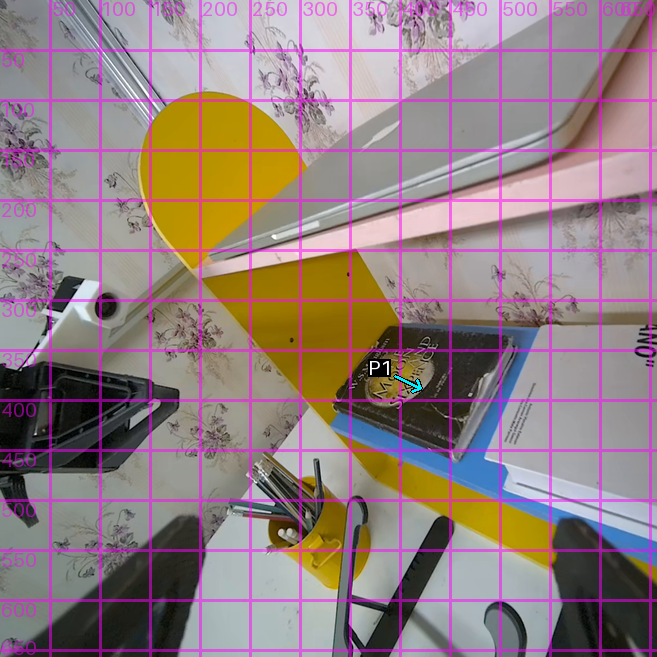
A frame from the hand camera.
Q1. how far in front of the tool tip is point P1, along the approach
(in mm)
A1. 313 mm

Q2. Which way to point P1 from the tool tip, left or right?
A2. right

